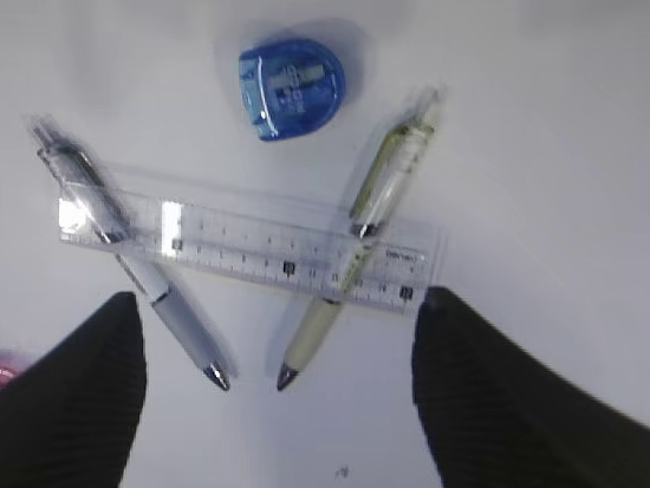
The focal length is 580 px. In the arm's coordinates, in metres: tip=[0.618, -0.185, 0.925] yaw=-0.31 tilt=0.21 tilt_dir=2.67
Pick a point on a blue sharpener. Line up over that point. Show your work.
Blue sharpener: pixel (292, 79)
Going straight down, the gripper lands at: (332, 126)
Gap right in the image: about -0.015 m
Gap up in the image: about 0.023 m
Image right, in the arm's axes = (cos(yaw), sin(yaw)) = (cos(-0.31), sin(-0.31)) = (0.952, -0.305)
Image up, in the arm's axes = (-sin(yaw), cos(yaw)) = (0.305, 0.952)
Move = gap right * image right + gap up * image up = -0.015 * (0.952, -0.305) + 0.023 * (0.305, 0.952) = (-0.007, 0.026) m
Goal = tip + move = (0.618, -0.185) + (-0.007, 0.026) = (0.611, -0.159) m
Length of the move = sqrt((-0.007)^2 + 0.026^2) = 0.027 m
Already lined up (within 0.02 m)? 0.027 >= 0.02, so no
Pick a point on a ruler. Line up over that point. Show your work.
Ruler: pixel (281, 254)
Going straight down, the gripper lands at: (332, 126)
Gap right in the image: about -0.019 m
Gap up in the image: about -0.055 m
Image right, in the arm's axes = (cos(yaw), sin(yaw)) = (cos(-0.31), sin(-0.31)) = (0.952, -0.305)
Image up, in the arm's axes = (-sin(yaw), cos(yaw)) = (0.305, 0.952)
Move = gap right * image right + gap up * image up = -0.019 * (0.952, -0.305) + (-0.055) * (0.305, 0.952) = (-0.035, -0.047) m
Goal = tip + move = (0.618, -0.185) + (-0.035, -0.047) = (0.583, -0.232) m
Length of the move = sqrt((-0.035)^2 + (-0.047)^2) = 0.059 m
Already lined up (within 0.02 m)? 0.059 >= 0.02, so no
